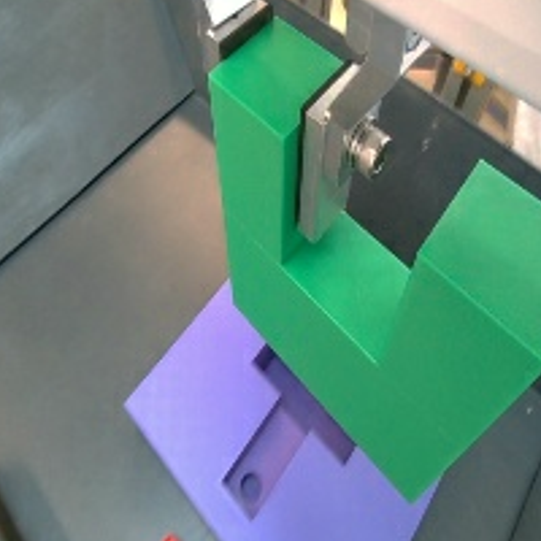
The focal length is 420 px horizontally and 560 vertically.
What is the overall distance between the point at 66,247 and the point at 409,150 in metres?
0.396

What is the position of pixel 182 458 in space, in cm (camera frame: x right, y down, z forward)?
(-7.3, 11.7, 34.9)

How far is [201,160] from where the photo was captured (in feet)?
1.825

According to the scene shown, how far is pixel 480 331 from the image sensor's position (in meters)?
0.096

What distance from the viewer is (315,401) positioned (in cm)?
41.4

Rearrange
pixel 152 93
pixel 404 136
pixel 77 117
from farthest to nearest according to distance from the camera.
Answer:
1. pixel 152 93
2. pixel 77 117
3. pixel 404 136

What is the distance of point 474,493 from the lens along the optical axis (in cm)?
39.5

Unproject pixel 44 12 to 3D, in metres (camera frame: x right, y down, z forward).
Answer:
(-0.276, -0.237, 0.500)

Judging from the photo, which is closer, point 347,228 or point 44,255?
point 347,228

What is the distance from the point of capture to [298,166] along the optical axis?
12.6cm

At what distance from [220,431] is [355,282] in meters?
0.244

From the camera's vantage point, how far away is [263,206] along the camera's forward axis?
137 mm

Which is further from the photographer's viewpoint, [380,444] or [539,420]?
[539,420]

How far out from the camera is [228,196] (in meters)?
0.152

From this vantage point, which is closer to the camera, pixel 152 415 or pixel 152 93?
pixel 152 415

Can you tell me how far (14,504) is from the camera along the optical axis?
38.0 cm

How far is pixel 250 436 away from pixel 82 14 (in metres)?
0.446

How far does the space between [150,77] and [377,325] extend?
0.521 meters

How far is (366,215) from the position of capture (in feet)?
1.658

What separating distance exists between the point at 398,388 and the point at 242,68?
0.287 feet

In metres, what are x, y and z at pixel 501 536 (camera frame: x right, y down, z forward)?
(0.205, 0.178, 0.381)

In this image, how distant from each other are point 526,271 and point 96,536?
0.391 metres

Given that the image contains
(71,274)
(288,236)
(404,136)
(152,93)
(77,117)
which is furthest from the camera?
(152,93)
